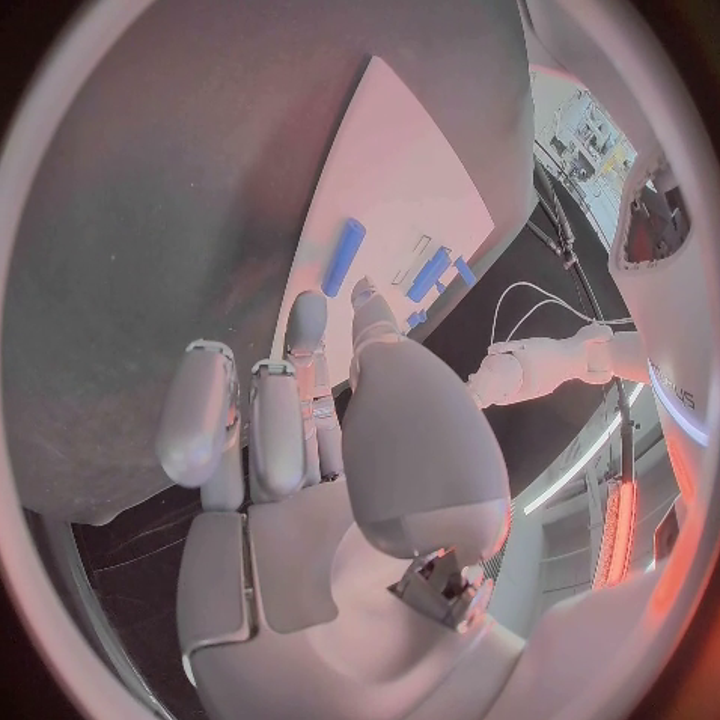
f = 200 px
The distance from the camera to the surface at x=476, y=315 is 0.75 metres.
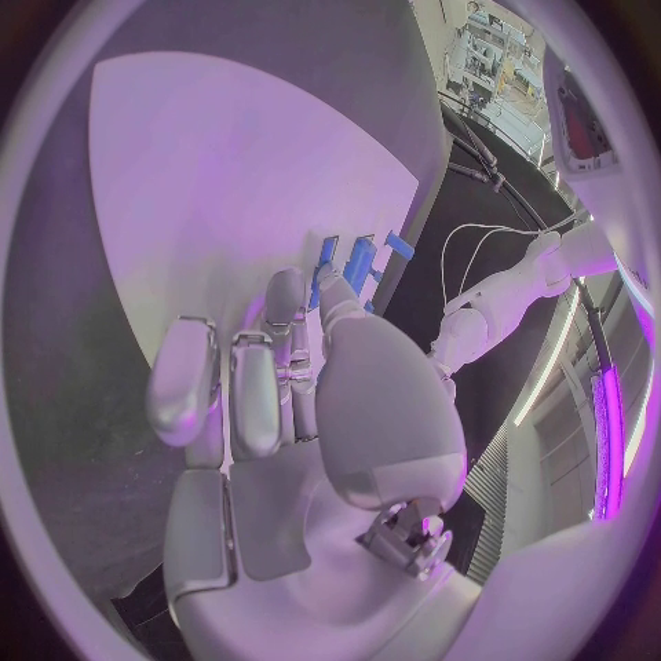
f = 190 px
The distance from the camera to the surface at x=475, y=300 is 0.29 metres.
